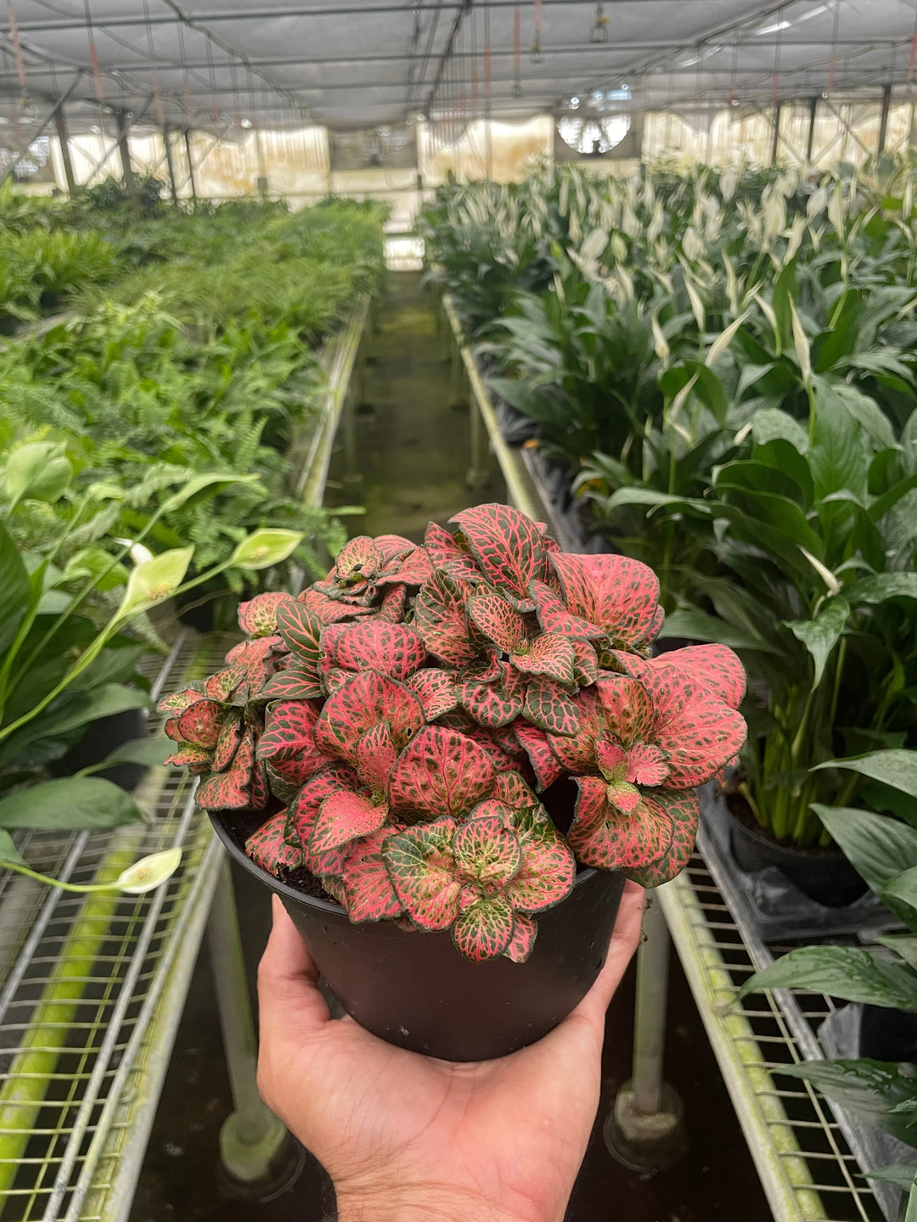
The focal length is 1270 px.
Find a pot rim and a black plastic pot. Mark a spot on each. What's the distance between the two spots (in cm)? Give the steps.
Pot rim: pixel (302, 894), depth ≈ 46.1 cm
Black plastic pot: pixel (445, 979), depth ≈ 47.6 cm
Offset in the image plane ≈ 6.3 cm
Depth offset = 47.6 - 46.1 = 1.5 cm
Total distance = sqrt(offset in the image plane^2 + depth offset^2) = sqrt(6.3^2 + 1.5^2) = 6.5 cm
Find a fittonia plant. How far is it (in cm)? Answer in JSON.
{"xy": [461, 730], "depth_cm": 45.9}
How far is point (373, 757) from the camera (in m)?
0.445
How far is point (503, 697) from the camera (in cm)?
45.1
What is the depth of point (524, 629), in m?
0.469
